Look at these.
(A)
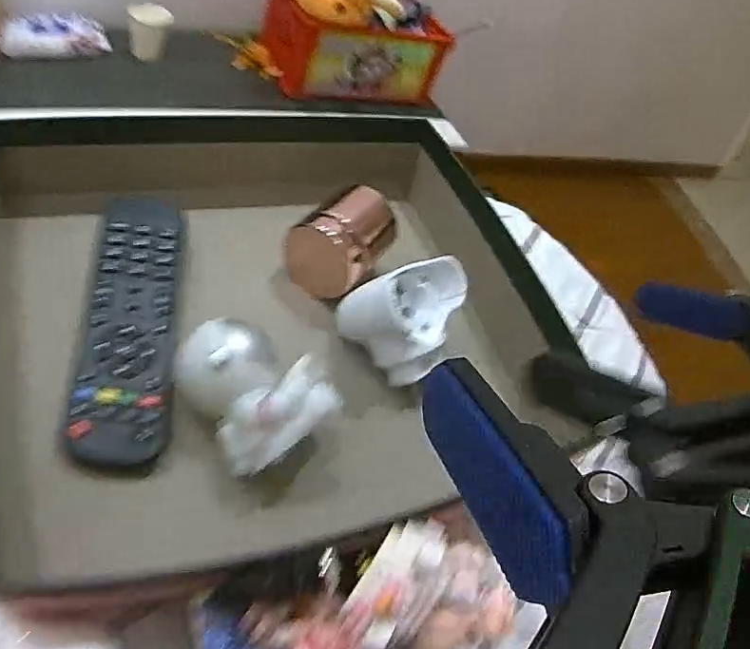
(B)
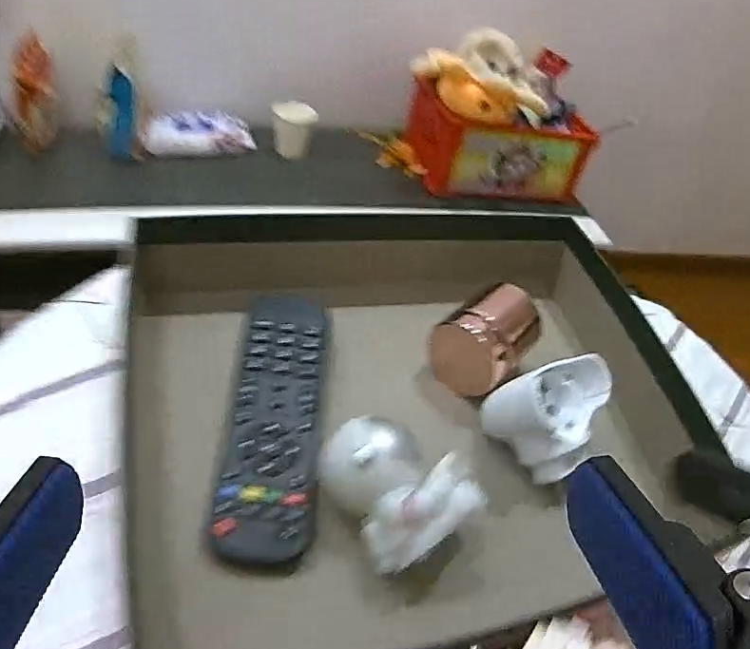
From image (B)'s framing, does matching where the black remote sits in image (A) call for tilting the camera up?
no

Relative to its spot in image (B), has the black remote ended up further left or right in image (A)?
left

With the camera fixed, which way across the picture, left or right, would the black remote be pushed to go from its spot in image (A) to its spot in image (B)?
right

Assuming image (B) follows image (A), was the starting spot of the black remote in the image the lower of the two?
no

